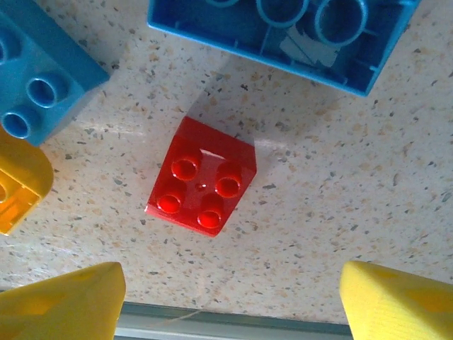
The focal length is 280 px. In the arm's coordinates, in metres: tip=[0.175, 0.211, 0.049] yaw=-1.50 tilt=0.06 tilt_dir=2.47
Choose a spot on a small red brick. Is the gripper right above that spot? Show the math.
Small red brick: at (202, 176)
Where the gripper would land: (234, 203)
Gap right in the picture ≈ -0.011 m
Gap up in the picture ≈ 0.026 m
Picture right, in the arm's axes = (cos(yaw), sin(yaw)) = (cos(-1.50), sin(-1.50)) = (0.071, -0.997)
Picture up, in the arm's axes = (-sin(yaw), cos(yaw)) = (0.997, 0.071)
Move = gap right × picture right + gap up × picture up = -0.011 × (0.071, -0.997) + 0.026 × (0.997, 0.071) = (0.025, 0.013) m
New position = tip + move = (0.175, 0.211) + (0.025, 0.013) = (0.200, 0.224) m
Distance to move = √(0.025² + 0.013²) = 0.028 m
Lined up (within 0.02 m)? 0.028 ≥ 0.02, so no
